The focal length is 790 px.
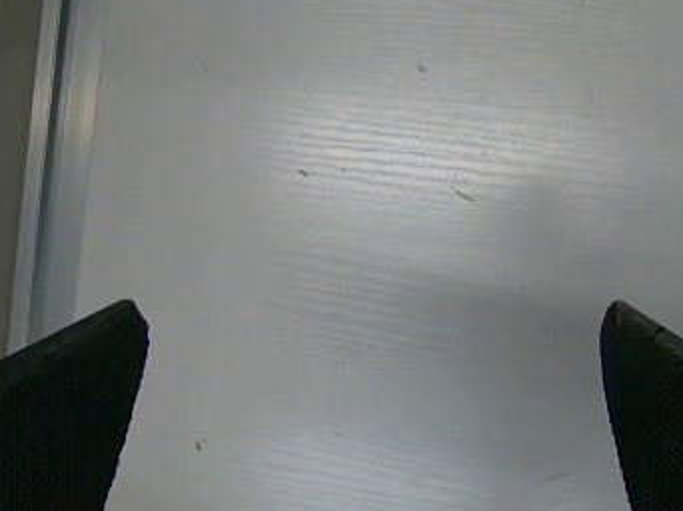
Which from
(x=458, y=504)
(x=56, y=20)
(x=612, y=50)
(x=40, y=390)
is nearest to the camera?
(x=40, y=390)

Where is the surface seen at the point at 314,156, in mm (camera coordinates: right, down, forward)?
(-12, -44, 350)

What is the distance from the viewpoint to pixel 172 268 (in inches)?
14.54

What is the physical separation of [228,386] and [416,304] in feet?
0.313

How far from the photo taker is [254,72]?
13.93 inches

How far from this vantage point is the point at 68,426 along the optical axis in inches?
4.64

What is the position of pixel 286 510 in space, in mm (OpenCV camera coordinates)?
(-24, 116, 364)

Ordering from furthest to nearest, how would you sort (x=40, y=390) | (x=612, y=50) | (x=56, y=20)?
(x=56, y=20)
(x=612, y=50)
(x=40, y=390)

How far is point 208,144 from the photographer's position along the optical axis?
0.361m

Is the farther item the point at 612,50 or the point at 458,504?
the point at 458,504

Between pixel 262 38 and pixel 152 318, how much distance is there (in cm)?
13.8

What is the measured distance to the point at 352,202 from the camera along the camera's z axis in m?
0.347

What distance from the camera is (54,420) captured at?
11.3 cm

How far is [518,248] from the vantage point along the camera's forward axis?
0.332m

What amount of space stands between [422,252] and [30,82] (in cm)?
20.5

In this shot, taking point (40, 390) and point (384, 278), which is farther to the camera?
point (384, 278)

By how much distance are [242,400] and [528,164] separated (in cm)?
16.7

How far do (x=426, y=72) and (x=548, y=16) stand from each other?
57 mm

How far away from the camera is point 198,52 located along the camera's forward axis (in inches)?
14.15

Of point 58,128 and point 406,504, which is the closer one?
point 406,504

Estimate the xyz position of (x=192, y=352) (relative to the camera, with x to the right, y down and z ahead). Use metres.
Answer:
(-0.068, 0.044, 0.370)

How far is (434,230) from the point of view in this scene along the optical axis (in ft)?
1.115

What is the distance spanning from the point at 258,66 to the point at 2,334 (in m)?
0.183
